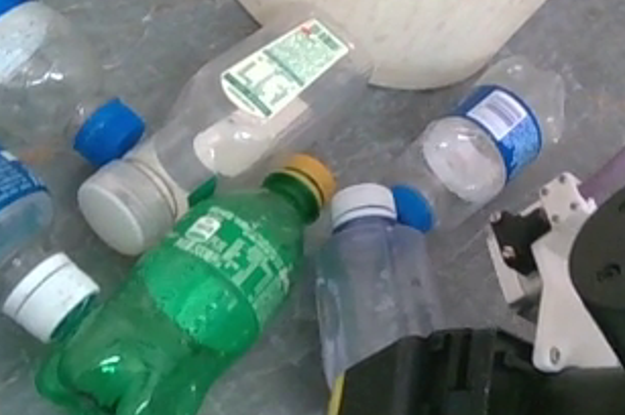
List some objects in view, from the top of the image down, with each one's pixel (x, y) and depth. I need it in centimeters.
clear plastic bottle: [290, 82]; 39.7 cm
clear plastic bottle: [514, 112]; 46.3 cm

